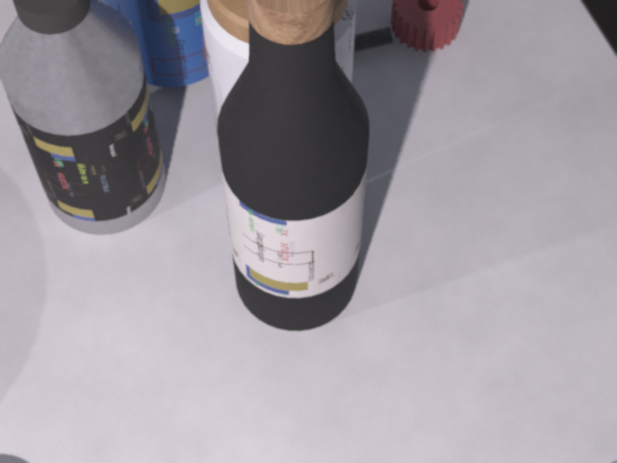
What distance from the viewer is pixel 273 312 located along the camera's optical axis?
58.6 cm

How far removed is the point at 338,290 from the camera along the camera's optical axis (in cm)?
57.7

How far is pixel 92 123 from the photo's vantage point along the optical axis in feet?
1.752

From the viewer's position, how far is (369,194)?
24.98 inches

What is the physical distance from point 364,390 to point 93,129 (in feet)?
0.573

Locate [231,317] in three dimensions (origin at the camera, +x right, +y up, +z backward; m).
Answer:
(-0.037, -0.041, -0.604)

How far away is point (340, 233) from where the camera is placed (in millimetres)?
523

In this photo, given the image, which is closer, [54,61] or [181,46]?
[54,61]

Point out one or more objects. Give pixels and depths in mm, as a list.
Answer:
- bottle [84,112]: 525 mm

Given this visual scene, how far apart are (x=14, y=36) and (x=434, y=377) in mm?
246

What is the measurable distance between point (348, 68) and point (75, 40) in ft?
0.396

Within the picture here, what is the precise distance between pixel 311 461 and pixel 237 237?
4.41 inches

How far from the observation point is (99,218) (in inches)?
23.95

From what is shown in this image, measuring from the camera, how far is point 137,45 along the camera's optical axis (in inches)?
21.23

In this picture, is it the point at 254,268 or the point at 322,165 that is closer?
the point at 322,165

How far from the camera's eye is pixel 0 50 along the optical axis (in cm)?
53.5

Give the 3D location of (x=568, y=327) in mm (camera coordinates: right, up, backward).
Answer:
(125, -46, -602)

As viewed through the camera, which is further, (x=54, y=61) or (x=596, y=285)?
(x=596, y=285)
